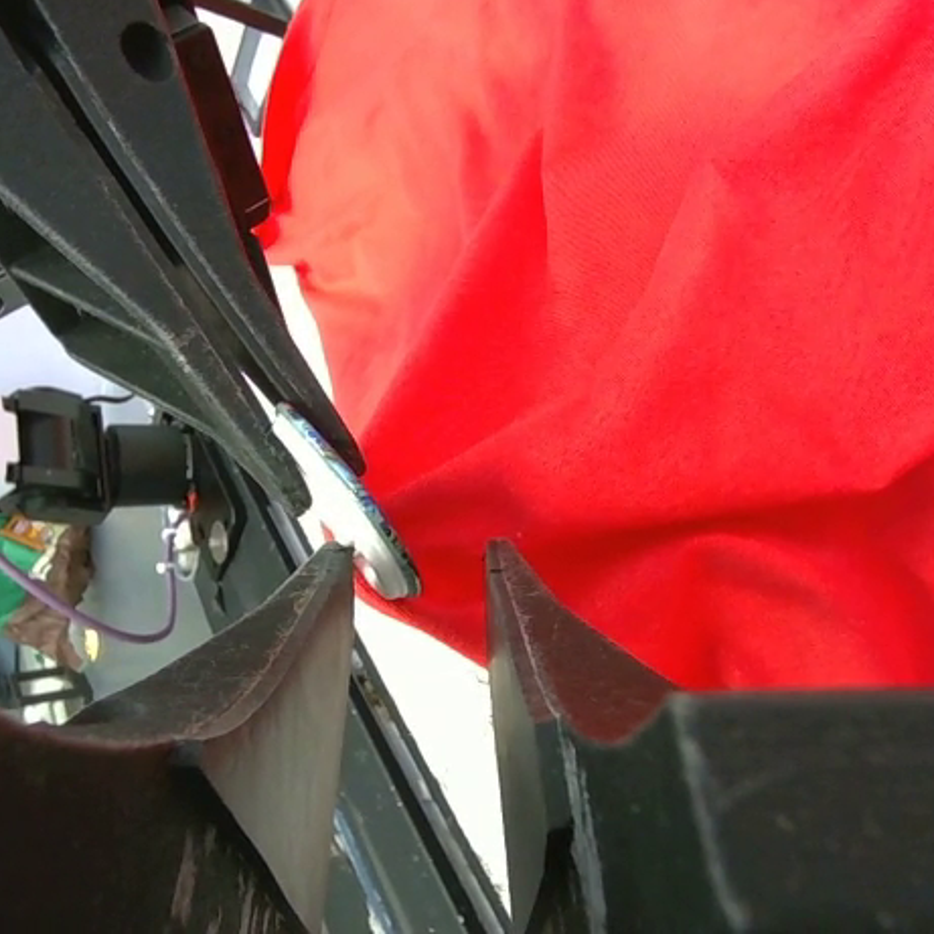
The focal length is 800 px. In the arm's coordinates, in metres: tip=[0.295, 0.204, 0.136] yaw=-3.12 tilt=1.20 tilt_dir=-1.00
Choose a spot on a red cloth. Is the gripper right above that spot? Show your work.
Red cloth: pixel (803, 152)
Spot straight below the gripper: (668, 540)
Error right in the picture ≈ 0.023 m
Error up in the picture ≈ 0.096 m
Picture right, in the arm's axes = (cos(yaw), sin(yaw)) = (cos(-3.12), sin(-3.12)) = (-1.000, -0.022)
Picture up, in the arm's axes = (-sin(yaw), cos(yaw)) = (0.022, -1.000)
Move = error right × picture right + error up × picture up = 0.023 × (-1.000, -0.022) + 0.096 × (0.022, -1.000) = (-0.021, -0.097) m
Goal = tip + move = (0.295, 0.204) + (-0.021, -0.097) = (0.274, 0.107) m
Length of the move = √((-0.021)² + (-0.097)²) = 0.099 m
Lined up (within 0.02 m)? 0.099 ≥ 0.02, so no
